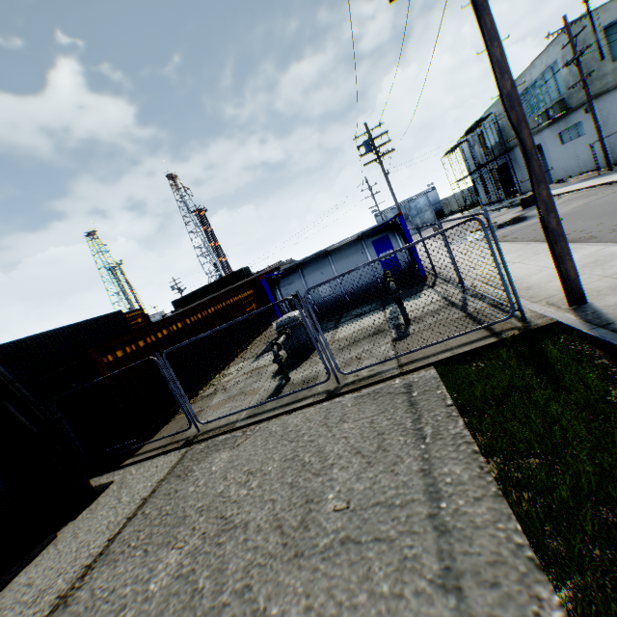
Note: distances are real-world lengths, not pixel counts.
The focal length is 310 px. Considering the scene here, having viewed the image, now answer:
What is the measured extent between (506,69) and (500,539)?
6.29 m

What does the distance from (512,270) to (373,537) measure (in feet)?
29.8

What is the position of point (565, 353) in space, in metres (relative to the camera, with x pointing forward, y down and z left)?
(4.48, 0.65, -3.73)

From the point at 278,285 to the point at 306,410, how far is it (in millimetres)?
10107

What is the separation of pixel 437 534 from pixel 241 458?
9.71 feet

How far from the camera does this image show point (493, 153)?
3547cm

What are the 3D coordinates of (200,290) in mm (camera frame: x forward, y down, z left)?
(43438, -2511, 15271)

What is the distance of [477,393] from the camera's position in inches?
170

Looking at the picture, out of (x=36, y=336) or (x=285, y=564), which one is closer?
(x=285, y=564)

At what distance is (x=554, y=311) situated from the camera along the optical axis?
5.59m

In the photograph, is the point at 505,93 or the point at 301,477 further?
the point at 505,93

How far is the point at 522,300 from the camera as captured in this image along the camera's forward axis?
22.0ft

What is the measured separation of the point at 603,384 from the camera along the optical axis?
3496 millimetres

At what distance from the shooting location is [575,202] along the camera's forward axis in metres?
16.1

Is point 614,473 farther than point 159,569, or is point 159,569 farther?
point 159,569

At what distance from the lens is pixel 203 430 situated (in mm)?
7570

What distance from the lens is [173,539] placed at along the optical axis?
338cm

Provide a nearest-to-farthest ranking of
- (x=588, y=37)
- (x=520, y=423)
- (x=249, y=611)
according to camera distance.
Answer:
(x=249, y=611) < (x=520, y=423) < (x=588, y=37)

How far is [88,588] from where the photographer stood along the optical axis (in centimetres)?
323

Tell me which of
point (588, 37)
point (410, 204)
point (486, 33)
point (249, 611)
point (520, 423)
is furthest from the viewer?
point (410, 204)

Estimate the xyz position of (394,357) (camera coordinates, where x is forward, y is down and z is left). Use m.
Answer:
(6.32, 1.00, -1.77)

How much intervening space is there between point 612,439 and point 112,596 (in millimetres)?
4858

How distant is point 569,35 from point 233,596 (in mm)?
30617
